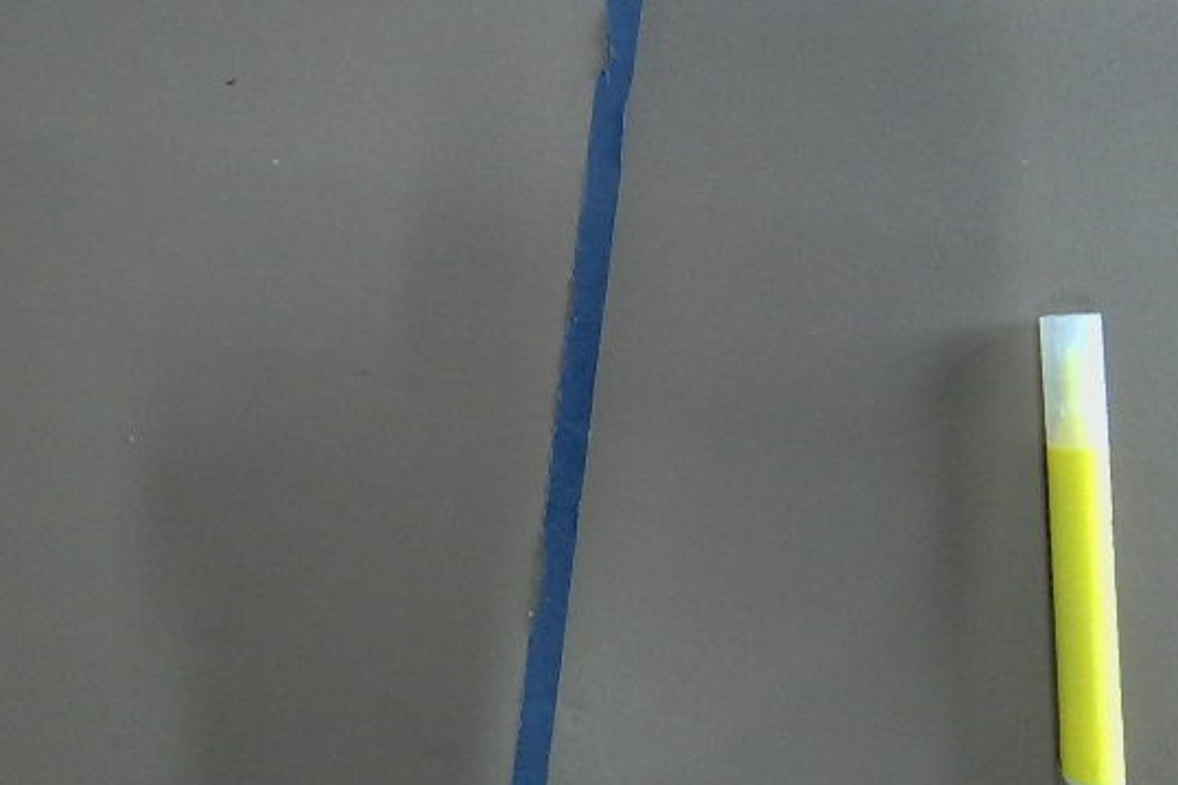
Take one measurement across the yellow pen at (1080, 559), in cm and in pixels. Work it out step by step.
Real size ≈ 1.6 cm
Endpoints: (1053, 561), (1114, 558)
Size in the image = √((1114 - 1053)² + (561 - 558)²) = 61 px
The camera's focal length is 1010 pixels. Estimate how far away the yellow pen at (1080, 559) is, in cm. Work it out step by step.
Distance = focal length × real size / size in the image = 1010 × 1.6 / 61 = 26.5 cm
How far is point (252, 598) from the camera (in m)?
0.29
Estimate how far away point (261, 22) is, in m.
0.29
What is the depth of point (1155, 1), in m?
0.28
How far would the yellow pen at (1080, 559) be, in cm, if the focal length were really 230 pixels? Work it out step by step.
Distance = focal length × real size / size in the image = 230 × 1.6 / 61 = 6.0 cm
